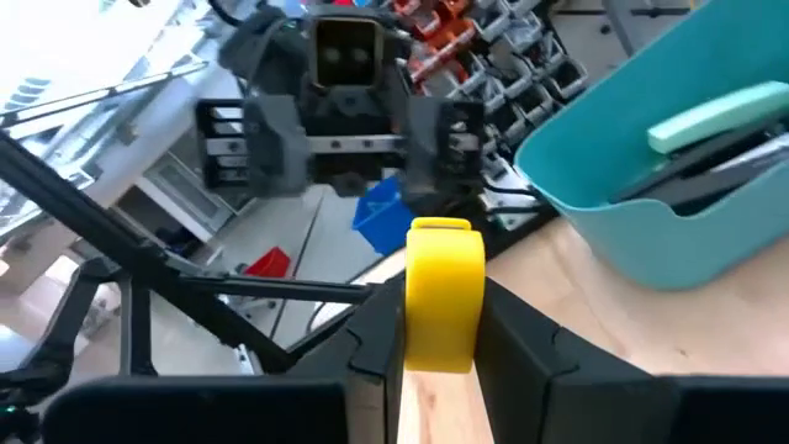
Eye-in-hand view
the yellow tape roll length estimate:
4 cm
